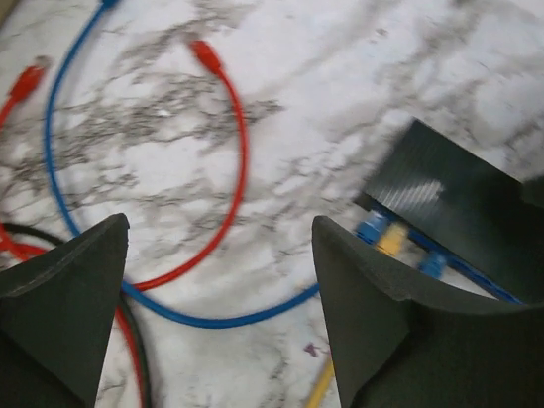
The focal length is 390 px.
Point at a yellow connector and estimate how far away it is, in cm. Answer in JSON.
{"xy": [390, 244], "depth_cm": 24.8}
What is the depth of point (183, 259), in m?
0.267
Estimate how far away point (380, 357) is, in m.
0.080
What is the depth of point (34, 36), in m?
0.322
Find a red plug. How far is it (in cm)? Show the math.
Pixel: (30, 78)
Edges: (11, 98), (50, 59)
Size in pixels = sqrt((50 - 11)**2 + (98 - 59)**2) = 55 px
True size ~ 4.5 cm
Depth = focal length * true size / size in pixels = 390 * 4.5 / 55 = 31.9 cm
